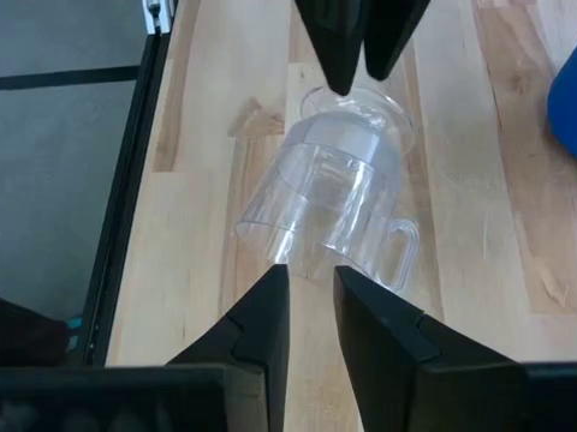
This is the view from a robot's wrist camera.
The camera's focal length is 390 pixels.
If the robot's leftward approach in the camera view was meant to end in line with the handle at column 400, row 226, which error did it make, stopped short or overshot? Overshot
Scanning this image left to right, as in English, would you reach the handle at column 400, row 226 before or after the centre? After
